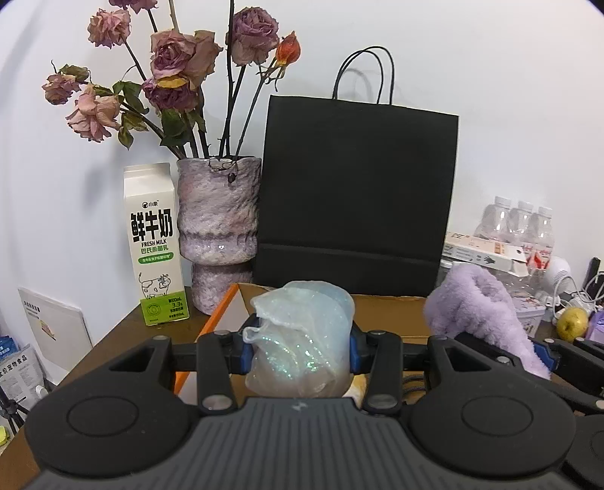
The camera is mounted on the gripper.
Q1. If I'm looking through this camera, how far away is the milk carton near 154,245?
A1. About 354 mm.

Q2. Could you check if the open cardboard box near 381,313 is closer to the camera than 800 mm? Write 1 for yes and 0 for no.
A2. 1

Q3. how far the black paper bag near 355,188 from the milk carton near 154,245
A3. About 281 mm.

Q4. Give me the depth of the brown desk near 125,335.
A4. About 349 mm.

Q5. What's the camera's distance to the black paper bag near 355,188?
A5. About 351 mm.

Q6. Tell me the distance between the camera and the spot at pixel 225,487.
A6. About 34 mm.

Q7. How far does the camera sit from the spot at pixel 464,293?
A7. About 144 mm.

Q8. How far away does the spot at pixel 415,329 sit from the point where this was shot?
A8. About 391 mm.

